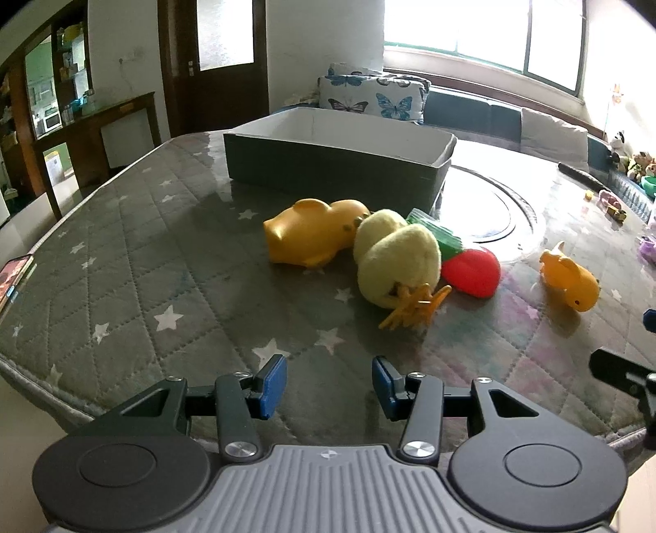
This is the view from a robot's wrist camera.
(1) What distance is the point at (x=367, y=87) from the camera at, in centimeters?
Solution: 142.1 cm
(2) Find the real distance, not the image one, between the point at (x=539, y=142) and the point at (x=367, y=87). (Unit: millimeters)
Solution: 1208 mm
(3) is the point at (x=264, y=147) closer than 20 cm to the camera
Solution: no
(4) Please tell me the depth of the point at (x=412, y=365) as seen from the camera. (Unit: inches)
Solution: 7.2 in
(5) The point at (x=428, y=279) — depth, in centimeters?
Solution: 18.0 cm
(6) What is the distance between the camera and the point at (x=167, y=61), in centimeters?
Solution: 158.5 cm
